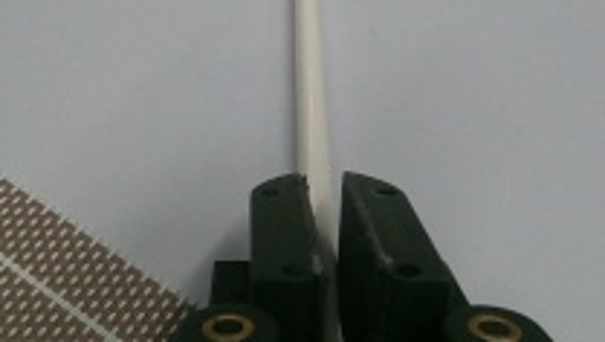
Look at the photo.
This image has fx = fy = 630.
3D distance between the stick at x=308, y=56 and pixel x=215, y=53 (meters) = 0.02
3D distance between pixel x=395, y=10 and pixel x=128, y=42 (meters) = 0.06
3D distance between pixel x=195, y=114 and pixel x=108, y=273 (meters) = 0.04
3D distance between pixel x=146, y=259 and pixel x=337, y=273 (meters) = 0.04
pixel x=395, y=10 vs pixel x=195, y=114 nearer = pixel x=195, y=114
